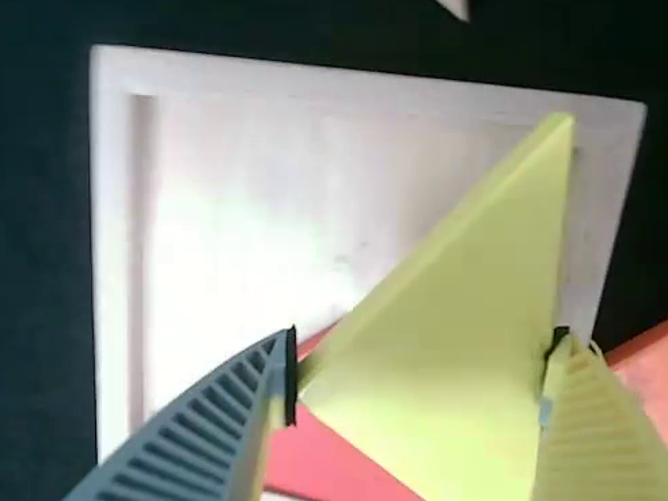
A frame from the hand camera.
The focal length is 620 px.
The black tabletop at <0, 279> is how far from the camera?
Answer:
It's 7.2 inches away.
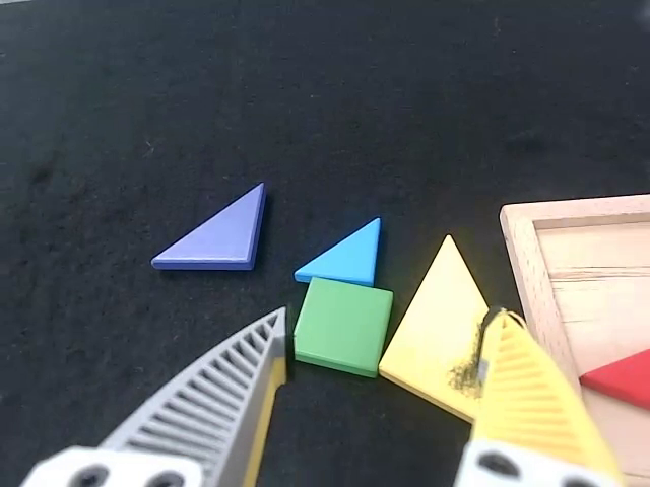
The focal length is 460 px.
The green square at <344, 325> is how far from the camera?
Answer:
It's 7.0 inches away.
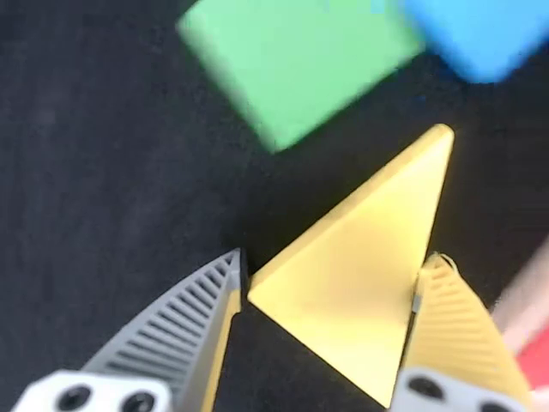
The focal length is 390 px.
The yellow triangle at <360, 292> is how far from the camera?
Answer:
It's 4.4 inches away.
